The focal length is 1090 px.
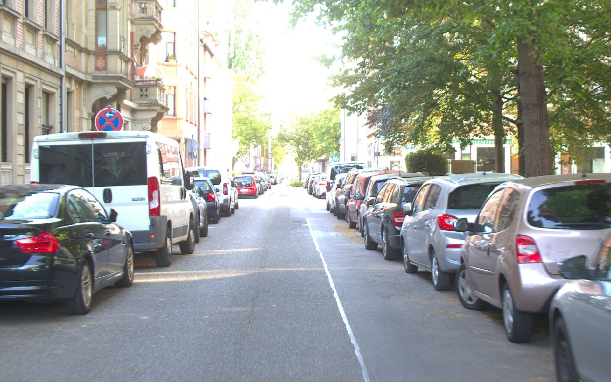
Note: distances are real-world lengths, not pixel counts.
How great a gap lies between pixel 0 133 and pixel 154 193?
820 cm

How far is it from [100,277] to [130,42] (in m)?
25.1

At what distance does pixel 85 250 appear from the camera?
11.2m

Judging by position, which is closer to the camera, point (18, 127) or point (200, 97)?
point (18, 127)

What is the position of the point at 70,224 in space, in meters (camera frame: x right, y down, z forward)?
(-2.45, 0.39, 11.45)

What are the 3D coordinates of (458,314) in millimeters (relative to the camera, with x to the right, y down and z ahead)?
(1684, 1366, 11825)

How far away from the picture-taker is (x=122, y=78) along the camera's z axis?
115ft

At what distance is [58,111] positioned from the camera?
100ft

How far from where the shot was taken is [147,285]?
1472cm

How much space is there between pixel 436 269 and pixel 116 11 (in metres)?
22.9

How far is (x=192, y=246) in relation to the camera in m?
20.5

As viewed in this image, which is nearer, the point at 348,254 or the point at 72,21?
the point at 348,254

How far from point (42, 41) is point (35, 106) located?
1999mm

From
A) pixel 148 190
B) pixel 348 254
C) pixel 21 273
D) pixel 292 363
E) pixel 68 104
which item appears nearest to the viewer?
pixel 292 363

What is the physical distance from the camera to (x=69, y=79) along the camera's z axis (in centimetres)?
3074

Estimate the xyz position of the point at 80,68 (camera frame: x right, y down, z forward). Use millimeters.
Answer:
(-6480, -3407, 31644)

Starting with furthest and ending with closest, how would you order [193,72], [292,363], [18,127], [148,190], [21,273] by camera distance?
1. [193,72]
2. [18,127]
3. [148,190]
4. [21,273]
5. [292,363]

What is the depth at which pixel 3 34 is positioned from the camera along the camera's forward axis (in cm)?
2384

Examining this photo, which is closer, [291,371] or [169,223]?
[291,371]

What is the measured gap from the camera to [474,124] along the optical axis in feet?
119

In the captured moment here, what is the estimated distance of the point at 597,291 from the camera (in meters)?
6.50

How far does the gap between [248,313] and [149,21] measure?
35123mm

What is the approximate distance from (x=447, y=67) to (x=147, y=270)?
1980cm
